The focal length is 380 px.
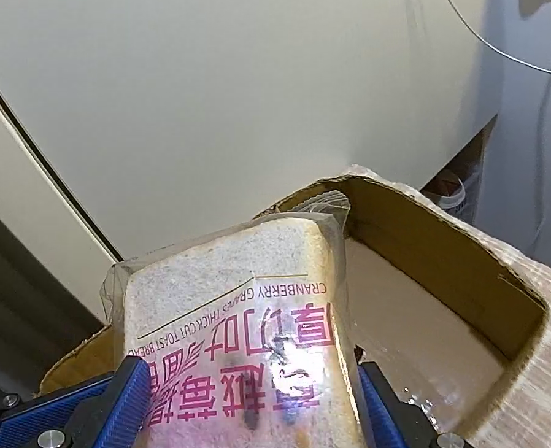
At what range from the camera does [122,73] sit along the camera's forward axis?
0.20 meters

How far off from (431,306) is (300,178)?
0.525ft

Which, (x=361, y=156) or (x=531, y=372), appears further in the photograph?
(x=361, y=156)

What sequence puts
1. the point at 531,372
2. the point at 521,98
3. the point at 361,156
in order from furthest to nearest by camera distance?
the point at 521,98 > the point at 361,156 > the point at 531,372

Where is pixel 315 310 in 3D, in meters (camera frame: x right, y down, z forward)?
(0.011, 0.024, 0.104)

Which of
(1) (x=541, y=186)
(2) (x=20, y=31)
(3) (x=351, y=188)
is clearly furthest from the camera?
(1) (x=541, y=186)

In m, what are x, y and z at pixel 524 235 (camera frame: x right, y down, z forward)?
(0.521, 0.007, 0.668)

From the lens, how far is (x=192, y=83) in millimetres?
230

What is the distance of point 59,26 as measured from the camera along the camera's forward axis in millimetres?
160

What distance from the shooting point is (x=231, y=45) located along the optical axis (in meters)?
0.23

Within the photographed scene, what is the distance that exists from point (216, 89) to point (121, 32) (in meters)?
0.08

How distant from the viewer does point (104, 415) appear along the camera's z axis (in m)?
0.08

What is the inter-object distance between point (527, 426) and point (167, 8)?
32.1cm

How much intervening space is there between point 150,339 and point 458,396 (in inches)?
6.72

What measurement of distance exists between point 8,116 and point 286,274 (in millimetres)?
173

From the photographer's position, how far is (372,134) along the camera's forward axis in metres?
0.37

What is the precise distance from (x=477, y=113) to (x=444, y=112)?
116 millimetres

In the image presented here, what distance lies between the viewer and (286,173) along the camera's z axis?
32.0cm

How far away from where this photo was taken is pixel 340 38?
0.950 ft

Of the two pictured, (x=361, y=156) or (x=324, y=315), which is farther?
(x=361, y=156)

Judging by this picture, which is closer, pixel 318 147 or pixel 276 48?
pixel 276 48

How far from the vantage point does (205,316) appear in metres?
0.11

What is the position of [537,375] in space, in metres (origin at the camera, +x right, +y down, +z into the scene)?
(0.163, 0.085, 0.177)
